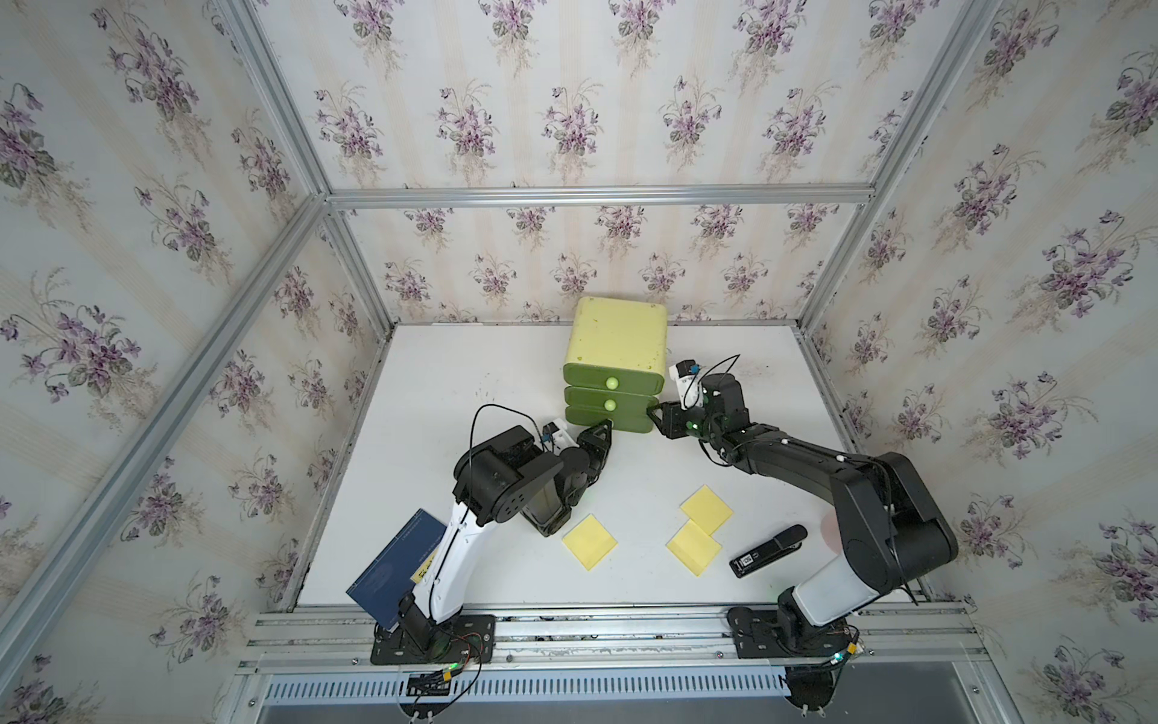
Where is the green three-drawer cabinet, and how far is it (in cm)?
(616, 349), 88.3 cm
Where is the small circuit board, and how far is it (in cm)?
(427, 681), 72.1 cm
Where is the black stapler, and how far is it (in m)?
(783, 544), 0.803 m
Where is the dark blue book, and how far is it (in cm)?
(382, 587), 78.9 cm
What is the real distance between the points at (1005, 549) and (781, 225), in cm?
75.4
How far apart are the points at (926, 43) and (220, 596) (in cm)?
150.8
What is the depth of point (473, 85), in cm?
82.4
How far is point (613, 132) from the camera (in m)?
0.90
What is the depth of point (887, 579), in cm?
45.3
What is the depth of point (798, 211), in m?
1.04
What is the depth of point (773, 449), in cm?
62.5
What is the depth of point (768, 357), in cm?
117.6
